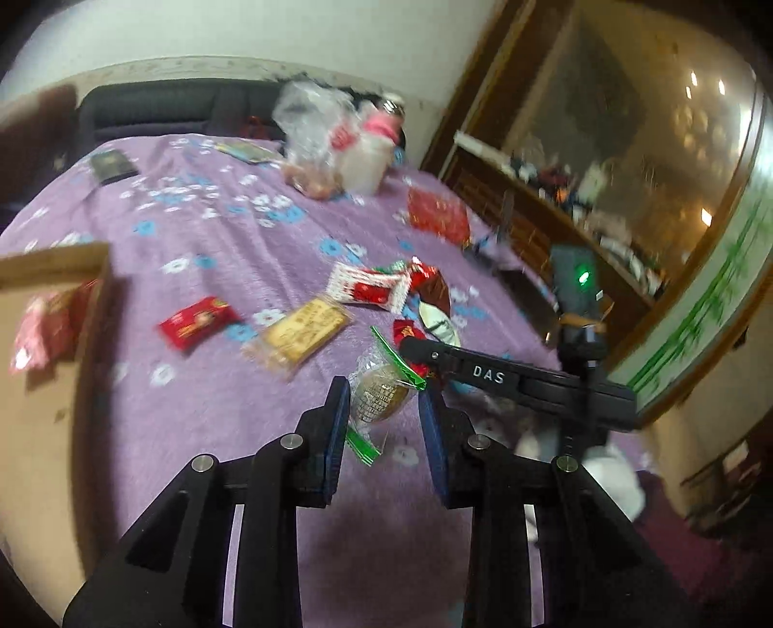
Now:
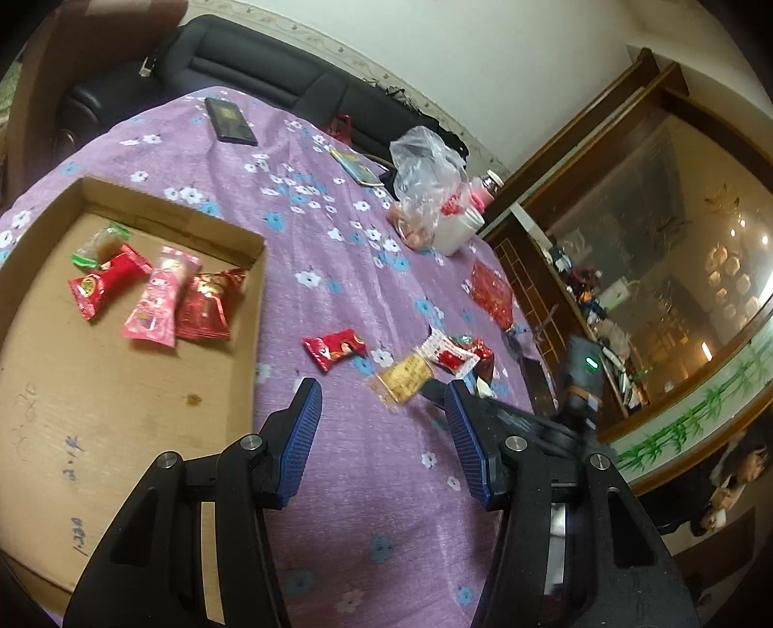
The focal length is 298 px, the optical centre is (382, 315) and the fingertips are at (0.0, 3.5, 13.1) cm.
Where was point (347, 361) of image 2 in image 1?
[218, 334]
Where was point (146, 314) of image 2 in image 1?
[23, 349]
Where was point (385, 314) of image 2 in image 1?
[275, 270]
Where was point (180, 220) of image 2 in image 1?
[46, 262]
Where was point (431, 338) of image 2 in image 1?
[334, 275]
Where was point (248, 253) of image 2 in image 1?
[98, 264]
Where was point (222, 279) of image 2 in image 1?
[69, 296]
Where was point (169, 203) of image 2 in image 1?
[34, 253]
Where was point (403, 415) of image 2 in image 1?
[303, 379]
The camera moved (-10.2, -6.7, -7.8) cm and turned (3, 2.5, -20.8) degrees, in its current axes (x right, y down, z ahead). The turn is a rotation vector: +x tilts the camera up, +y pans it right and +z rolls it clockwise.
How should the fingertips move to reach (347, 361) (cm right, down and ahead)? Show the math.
Match in image 1: (218, 334)
Lens distortion: too large to triangulate
Depth by eye ≈ 27.9 cm
Right of the camera = (x - centre x) × depth / focal length = (347 - 382) × 27.9 / 298 = -3.3 cm
Down from the camera = (y - centre y) × depth / focal length = (361 - 315) × 27.9 / 298 = 4.3 cm
From the fingertips = (right, down, depth) - fingertips = (-3.3, 4.3, 27.9) - (0.0, 3.5, 13.1) = (-3.3, 0.8, 14.8) cm
Between the fingers? no
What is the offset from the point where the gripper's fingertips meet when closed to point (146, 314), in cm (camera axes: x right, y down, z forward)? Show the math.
Match in image 1: (23, 349)
Lens distortion: too large to triangulate
Depth by eye ≈ 15.7 cm
Right of the camera ≈ -16.2 cm
Down from the camera ≈ -0.1 cm
From the fingertips = (right, down, depth) - fingertips = (-16.2, -0.1, 15.7) - (0.0, 3.5, 13.1) = (-16.2, -3.6, 2.6) cm
Between the fingers? no
